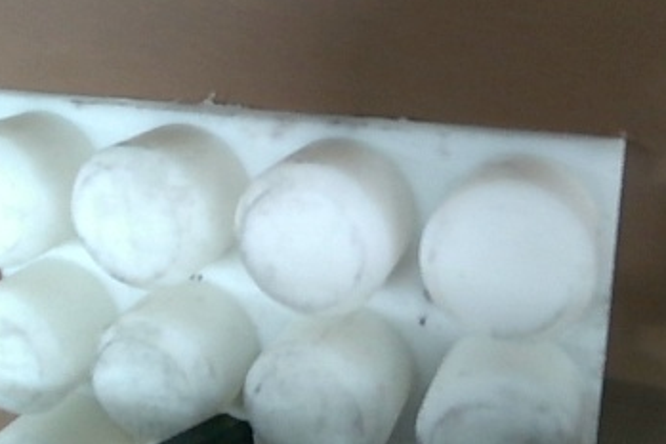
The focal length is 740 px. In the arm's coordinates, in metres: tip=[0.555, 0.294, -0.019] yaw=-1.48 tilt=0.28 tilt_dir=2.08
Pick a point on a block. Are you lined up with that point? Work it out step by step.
Block: pixel (472, 321)
Spot straight below the gripper: (370, 410)
Offset right in the picture: about 0.029 m
Offset up in the picture: about 0.043 m
Picture right, in the arm's axes = (cos(yaw), sin(yaw)) = (cos(-1.48), sin(-1.48)) = (0.091, -0.996)
Picture up, in the arm's axes = (-sin(yaw), cos(yaw)) = (0.996, 0.091)
Move = offset right * picture right + offset up * picture up = 0.029 * (0.091, -0.996) + 0.043 * (0.996, 0.091) = (0.045, -0.025) m
Target = tip + move = (0.555, 0.294) + (0.045, -0.025) = (0.600, 0.269) m
Length of the move = sqrt(0.045^2 + (-0.025)^2) = 0.051 m
Lined up (within 0.02 m)? 0.051 >= 0.02, so no
